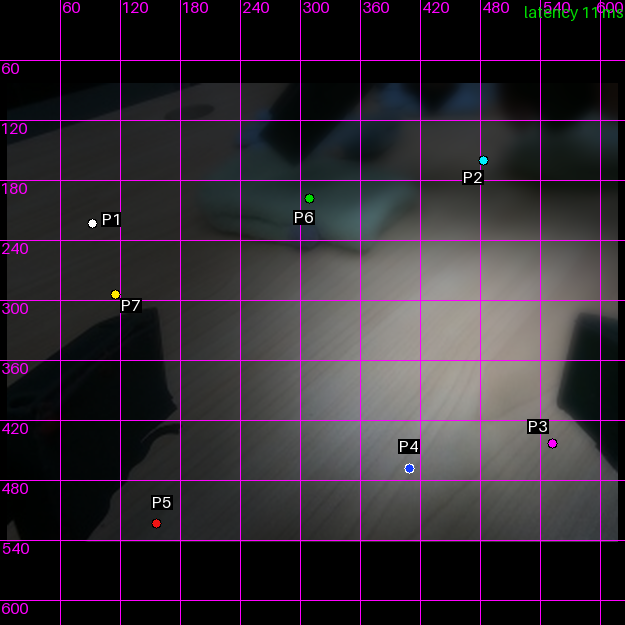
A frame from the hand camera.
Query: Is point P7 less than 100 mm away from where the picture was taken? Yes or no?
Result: No
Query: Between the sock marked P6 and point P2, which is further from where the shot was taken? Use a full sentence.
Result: Comparing how far point P2 and the sock marked P6 are from the camera, the farther is point P2.
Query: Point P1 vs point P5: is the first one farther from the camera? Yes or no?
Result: Yes
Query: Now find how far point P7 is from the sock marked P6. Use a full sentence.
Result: The Euclidean distance from the sock marked P6 to point P7 measures 110 mm.
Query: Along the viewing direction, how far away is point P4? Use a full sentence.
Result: As far as I can tell, point P4 is 127 mm from the camera.
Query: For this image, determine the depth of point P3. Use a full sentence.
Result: From the viewpoint of this photo, point P3 is 128 mm away.
